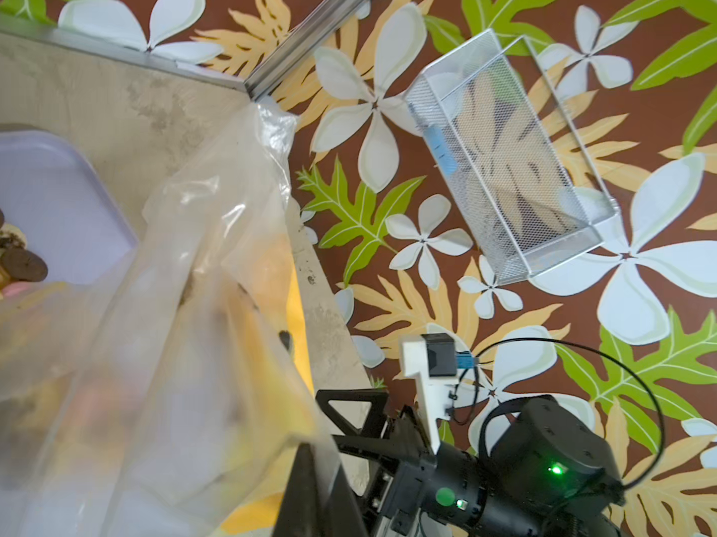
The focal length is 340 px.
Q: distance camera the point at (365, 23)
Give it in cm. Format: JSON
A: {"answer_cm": 56.9}
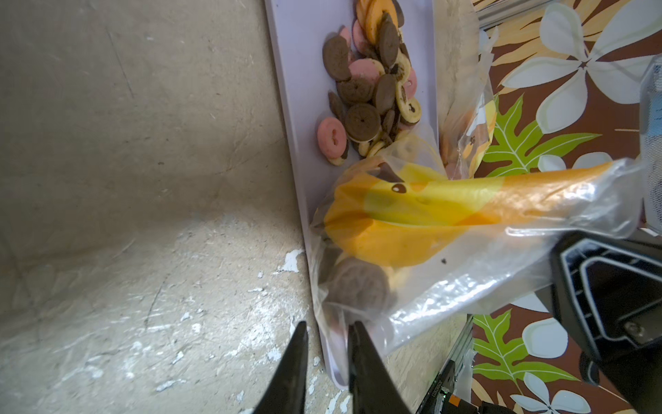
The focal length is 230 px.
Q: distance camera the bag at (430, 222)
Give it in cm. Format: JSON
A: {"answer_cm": 11.9}
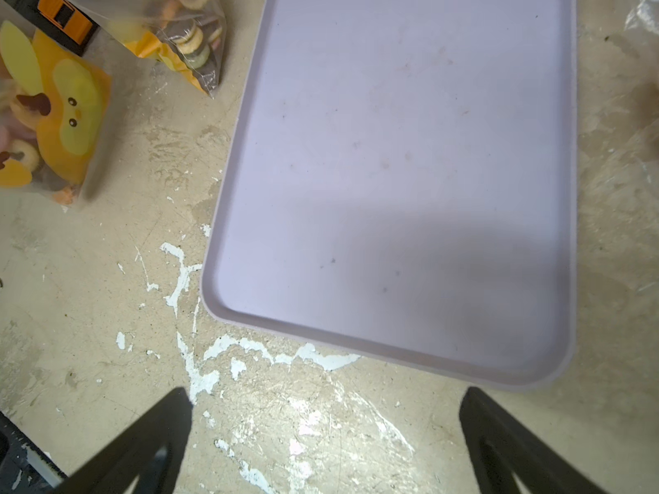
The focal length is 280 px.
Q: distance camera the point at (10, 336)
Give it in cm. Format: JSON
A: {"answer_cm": 33.2}
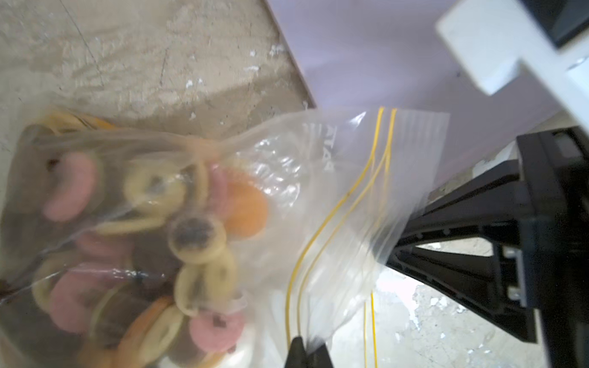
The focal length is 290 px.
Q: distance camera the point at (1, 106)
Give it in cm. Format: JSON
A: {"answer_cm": 17.4}
